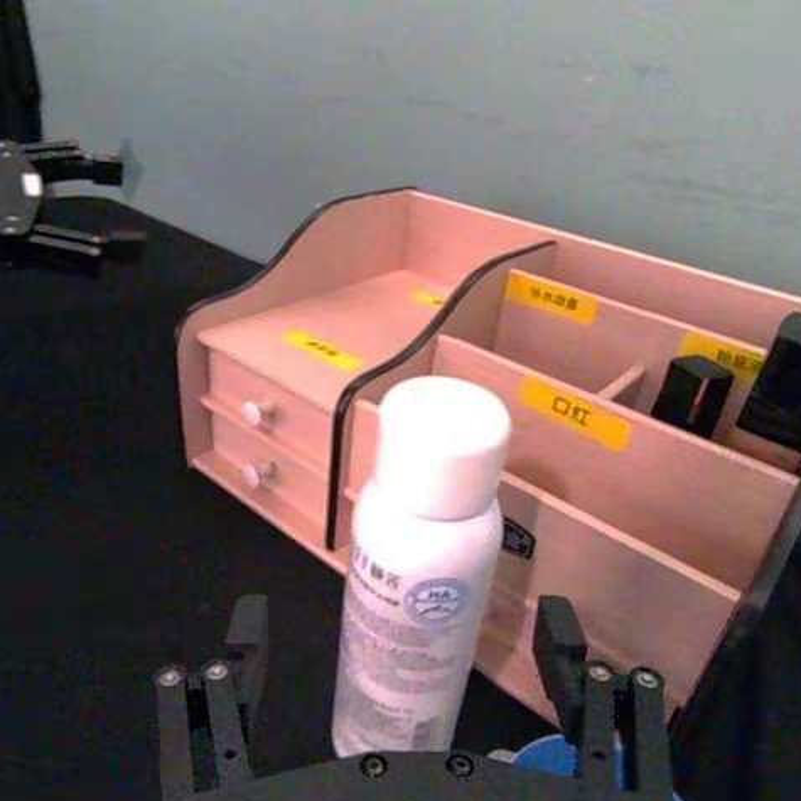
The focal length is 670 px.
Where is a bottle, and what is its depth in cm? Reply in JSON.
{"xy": [427, 513], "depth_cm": 17.3}
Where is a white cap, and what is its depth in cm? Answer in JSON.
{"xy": [446, 429], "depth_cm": 16.7}
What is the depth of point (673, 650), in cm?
21.9
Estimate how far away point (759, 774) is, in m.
0.245
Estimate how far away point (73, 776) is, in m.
0.227
